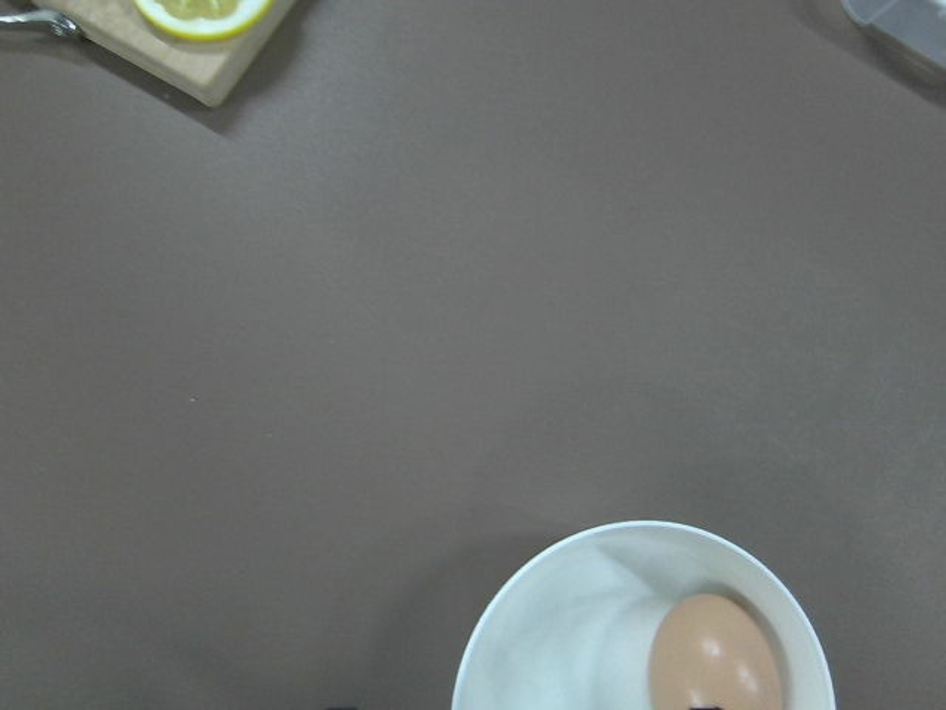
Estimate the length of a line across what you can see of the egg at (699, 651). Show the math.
Real size ≈ 3.9 cm
Edges: (651, 651), (772, 651)
Size in the image = 772 - 651 = 121 px
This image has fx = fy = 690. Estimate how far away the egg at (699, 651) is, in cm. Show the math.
Distance from the camera = focal length × real size / size in the image = 690 × 3.9 / 121 = 22.2 cm
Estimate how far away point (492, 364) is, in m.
0.269
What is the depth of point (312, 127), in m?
0.278
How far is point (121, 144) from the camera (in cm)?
27.1
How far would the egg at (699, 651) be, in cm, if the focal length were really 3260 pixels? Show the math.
Distance from the camera = focal length × real size / size in the image = 3260 × 3.9 / 121 = 105.1 cm
